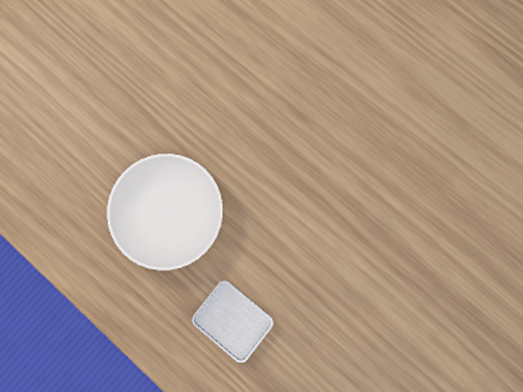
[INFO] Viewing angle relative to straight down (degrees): 6
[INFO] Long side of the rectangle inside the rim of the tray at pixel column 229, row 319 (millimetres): 76
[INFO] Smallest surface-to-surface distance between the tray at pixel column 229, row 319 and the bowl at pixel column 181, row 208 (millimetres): 43
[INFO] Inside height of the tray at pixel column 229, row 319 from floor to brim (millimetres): 9
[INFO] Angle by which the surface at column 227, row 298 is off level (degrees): 0
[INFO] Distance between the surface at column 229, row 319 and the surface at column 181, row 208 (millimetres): 146
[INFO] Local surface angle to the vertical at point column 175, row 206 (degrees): 90
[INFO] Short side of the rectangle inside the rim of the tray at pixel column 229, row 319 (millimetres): 59
